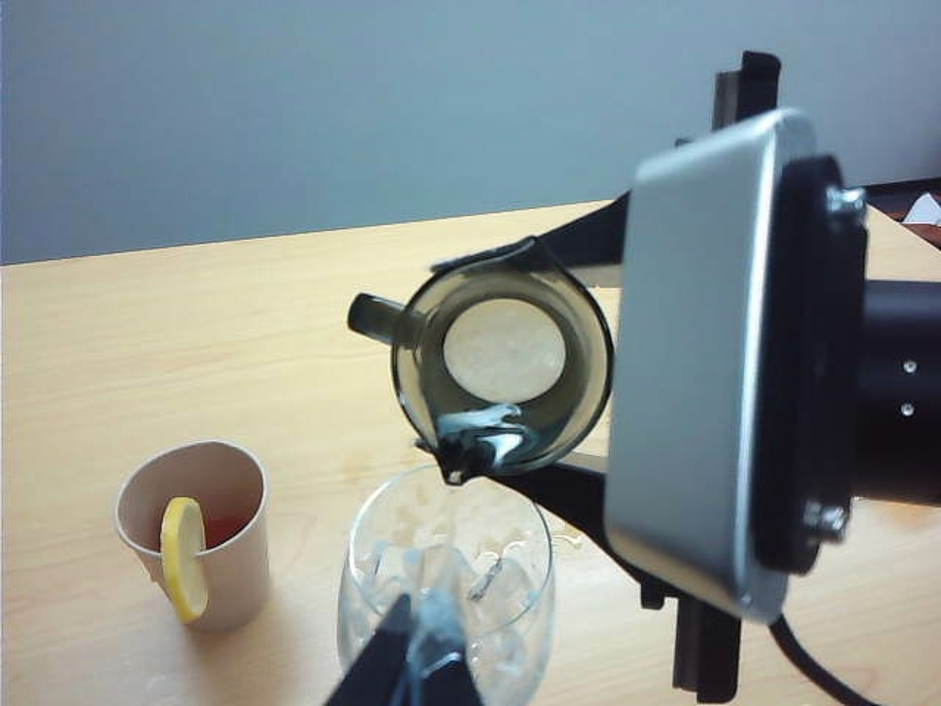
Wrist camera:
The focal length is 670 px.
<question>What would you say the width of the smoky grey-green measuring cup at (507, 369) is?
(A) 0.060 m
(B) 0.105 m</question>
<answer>A</answer>
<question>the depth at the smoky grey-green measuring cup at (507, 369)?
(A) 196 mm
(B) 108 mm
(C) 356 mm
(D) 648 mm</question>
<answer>A</answer>
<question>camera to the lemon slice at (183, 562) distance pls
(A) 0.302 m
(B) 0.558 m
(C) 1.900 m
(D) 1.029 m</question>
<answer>A</answer>
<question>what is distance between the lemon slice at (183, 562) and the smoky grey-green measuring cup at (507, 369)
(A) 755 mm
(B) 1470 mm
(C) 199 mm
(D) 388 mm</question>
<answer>C</answer>
